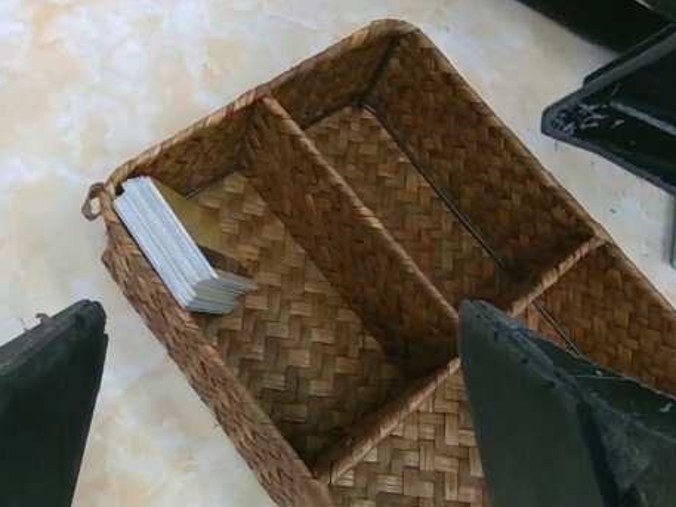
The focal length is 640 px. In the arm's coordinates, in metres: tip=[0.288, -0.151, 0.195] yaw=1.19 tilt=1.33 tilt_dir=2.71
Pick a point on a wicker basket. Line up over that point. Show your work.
Wicker basket: at (298, 379)
Going straight down, the gripper lands at: (209, 437)
Error right in the picture ≈ 0.044 m
Error up in the picture ≈ 0.030 m
Picture right, in the arm's axes = (cos(yaw), sin(yaw)) = (cos(1.19), sin(1.19)) = (0.372, 0.928)
Picture up, in the arm's axes = (-sin(yaw), cos(yaw)) = (-0.928, 0.372)
Move = error right × picture right + error up × picture up = 0.044 × (0.372, 0.928) + 0.030 × (-0.928, 0.372) = (-0.011, 0.052) m
Goal = tip + move = (0.288, -0.151) + (-0.011, 0.052) = (0.277, -0.099) m
Distance to move = √((-0.011)² + 0.052²) = 0.053 m
Lined up before moving (within 0.02 m)? 0.053 ≥ 0.02, so no
